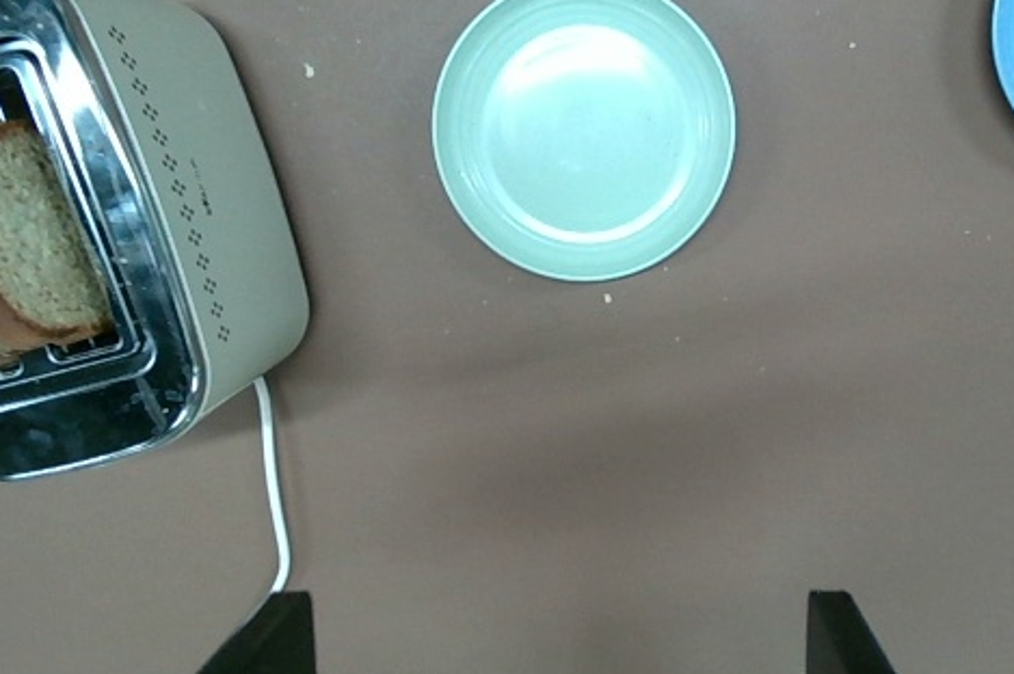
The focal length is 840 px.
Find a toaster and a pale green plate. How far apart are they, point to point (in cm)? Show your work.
Toaster: at (126, 83), depth ≈ 40.9 cm
Pale green plate: at (582, 115), depth ≈ 56.4 cm
Offset across the image ≈ 21.9 cm
Depth offset = 56.4 − 40.9 = 15.5 cm
Straight-line distance = √(offset across the image² + depth offset²) = √(21.9² + 15.5²) = 26.8 cm
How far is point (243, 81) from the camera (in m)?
0.559
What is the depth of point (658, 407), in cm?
61.2
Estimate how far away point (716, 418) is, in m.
0.614
